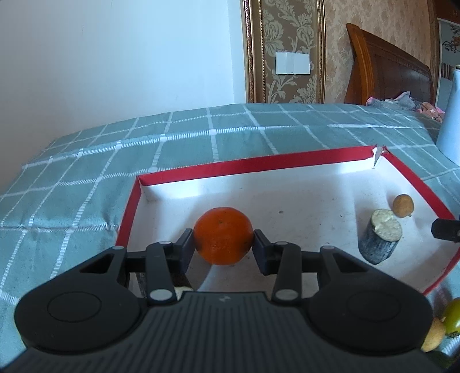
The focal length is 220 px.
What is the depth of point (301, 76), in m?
0.756
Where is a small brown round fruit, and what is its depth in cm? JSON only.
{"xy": [403, 206], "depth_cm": 16.6}
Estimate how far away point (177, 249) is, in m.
0.105
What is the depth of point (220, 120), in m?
0.433
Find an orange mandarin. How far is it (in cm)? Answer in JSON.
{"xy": [223, 235], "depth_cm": 12.6}
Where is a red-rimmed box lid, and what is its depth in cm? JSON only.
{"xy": [259, 163], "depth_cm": 22.9}
